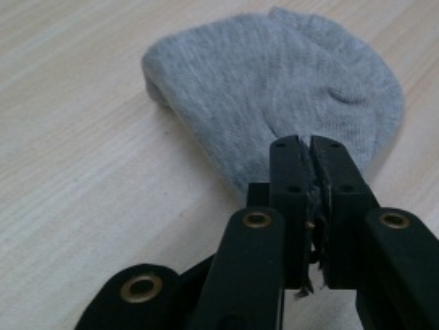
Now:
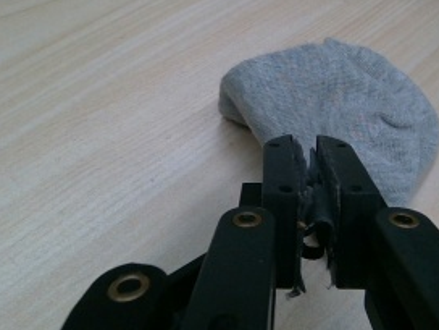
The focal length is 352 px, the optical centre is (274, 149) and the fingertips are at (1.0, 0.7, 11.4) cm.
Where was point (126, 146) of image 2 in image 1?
[47, 144]
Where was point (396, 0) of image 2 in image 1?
out of view
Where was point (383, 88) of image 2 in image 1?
[333, 59]
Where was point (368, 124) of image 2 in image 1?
[314, 102]
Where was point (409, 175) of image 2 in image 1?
[362, 156]
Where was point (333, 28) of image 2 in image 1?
out of view
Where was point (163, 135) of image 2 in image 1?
[90, 128]
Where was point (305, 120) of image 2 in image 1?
[241, 101]
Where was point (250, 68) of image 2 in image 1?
[171, 46]
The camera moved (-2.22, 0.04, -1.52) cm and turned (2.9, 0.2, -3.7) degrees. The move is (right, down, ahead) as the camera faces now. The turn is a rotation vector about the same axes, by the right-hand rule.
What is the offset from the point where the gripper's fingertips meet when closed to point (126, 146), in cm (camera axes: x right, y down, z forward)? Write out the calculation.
Same point in image 1: (47, 144)
Lens distortion: small
Without the rotation = (47, 144) rotated by (-2.9, -0.2, 3.7) degrees = (46, 147)
Parallax in x = 46 - 126 = -80 px
Pixels from centre = 46 - 274 = -228 px
Depth = (focal length · move right - pixels from centre · move ahead) / parallax = (352 · (-2.22) - (-228) · (-1.52)) / (-80) = (-781.44 - 346.56) / (-80) = -1128 / (-80) = 14.1 cm
Right of the camera = (x - centre x) · depth / focal length = (126 - 274) · 14.1 / 352 = -5.9 cm
Down from the camera = (y - centre y) · depth / focal length = (146 - 149) · 14.1 / 352 = -0.1 cm
From the fingertips = (right, down, depth) - fingertips = (-5.9, -0.1, 14.1) - (1.0, 0.7, 11.4) = (-6.9, -0.8, 2.7) cm
Between the fingers? no
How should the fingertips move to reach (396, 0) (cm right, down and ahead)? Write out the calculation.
Same point in image 1: out of view, so can't triangulate
Depth by eye ≈ 20.7 cm
Right of the camera = (x - centre x) · depth / focal length = (396 - 274) · 20.7 / 352 = 7.2 cm
Down from the camera = (y - centre y) · depth / focal length = (0 - 149) · 20.7 / 352 = -8.8 cm
From the fingertips = (right, down, depth) - fingertips = (7.2, -8.8, 20.7) - (1.0, 0.7, 11.4) = (6.2, -9.5, 9.3) cm
Between the fingers? no
